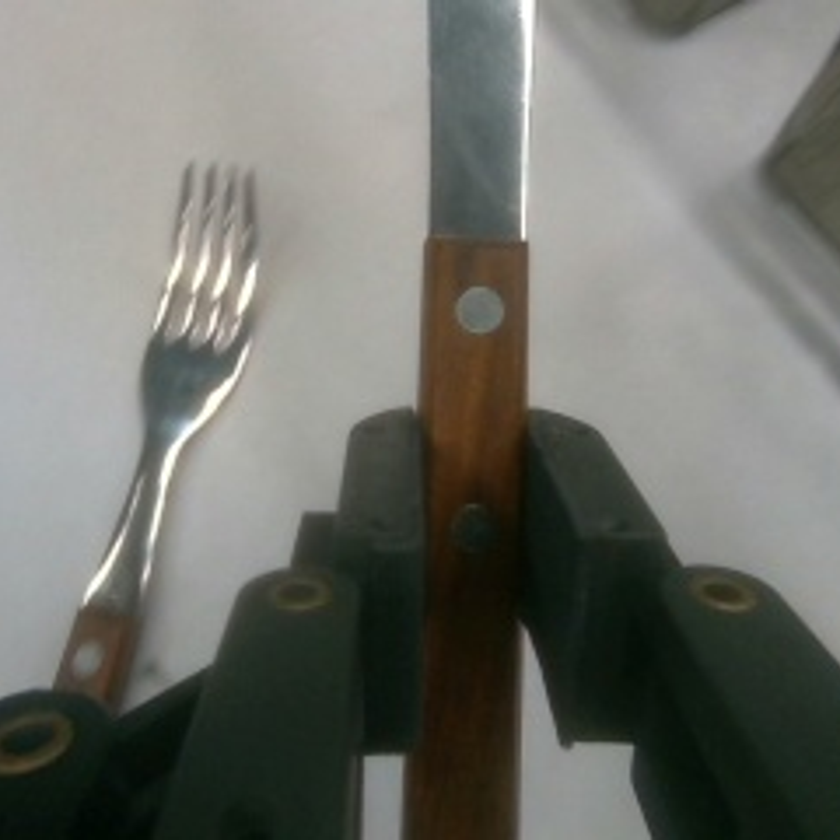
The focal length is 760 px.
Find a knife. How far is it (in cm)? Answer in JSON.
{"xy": [474, 264], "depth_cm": 8.9}
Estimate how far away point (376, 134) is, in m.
0.208
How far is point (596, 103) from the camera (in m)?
0.211
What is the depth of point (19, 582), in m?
0.171
